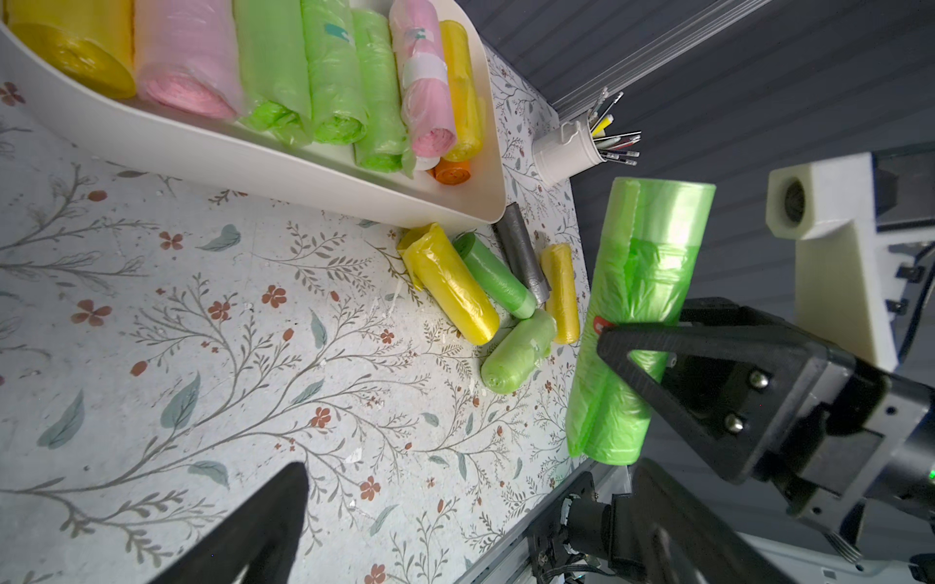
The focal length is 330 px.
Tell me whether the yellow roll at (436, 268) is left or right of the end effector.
left

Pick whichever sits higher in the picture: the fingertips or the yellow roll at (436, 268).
the yellow roll at (436, 268)

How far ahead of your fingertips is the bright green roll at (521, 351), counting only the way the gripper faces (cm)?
26.6

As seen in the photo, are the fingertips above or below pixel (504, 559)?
above

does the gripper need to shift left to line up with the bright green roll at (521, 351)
no

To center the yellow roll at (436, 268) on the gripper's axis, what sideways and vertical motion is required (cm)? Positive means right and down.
(-3.0, 4.1)

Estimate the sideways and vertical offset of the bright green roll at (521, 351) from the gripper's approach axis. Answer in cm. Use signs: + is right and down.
(6.7, 15.6)

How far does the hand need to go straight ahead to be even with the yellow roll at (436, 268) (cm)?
24.1

